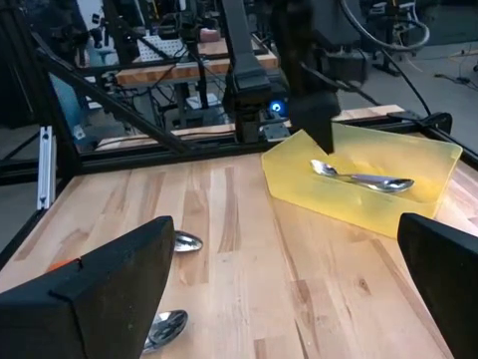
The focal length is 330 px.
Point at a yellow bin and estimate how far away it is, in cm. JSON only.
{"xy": [374, 153], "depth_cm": 57.2}
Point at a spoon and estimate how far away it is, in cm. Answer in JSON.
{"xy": [188, 242], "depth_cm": 43.0}
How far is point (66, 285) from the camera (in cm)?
6.3
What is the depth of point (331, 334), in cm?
31.1
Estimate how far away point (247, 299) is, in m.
0.355
